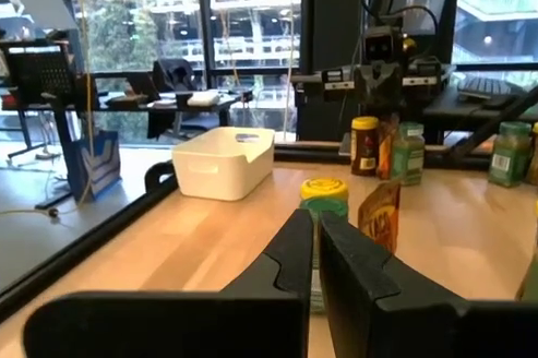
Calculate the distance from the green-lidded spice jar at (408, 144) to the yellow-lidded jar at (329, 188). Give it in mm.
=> roughly 316 mm
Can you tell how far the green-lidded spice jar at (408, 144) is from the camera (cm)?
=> roughly 60.4 cm
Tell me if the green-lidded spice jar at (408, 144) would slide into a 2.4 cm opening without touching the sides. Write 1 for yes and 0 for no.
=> 0
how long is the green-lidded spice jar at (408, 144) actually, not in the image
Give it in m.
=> roughly 0.110 m
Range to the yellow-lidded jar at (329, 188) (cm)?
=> roughly 34.9 cm
